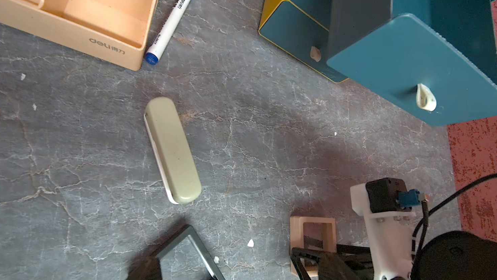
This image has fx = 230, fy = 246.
Find the true width of the grey-green eraser-like block at (x=167, y=137). Give it in inches. Leave out the unit. 1.4
Before I go further, how long is the grey-green eraser-like block at (x=167, y=137) (inches)? Leave out the unit. 4.1
Distance of the grey-green eraser-like block at (x=167, y=137) from the lens (inches)? Leave out the unit. 8.9
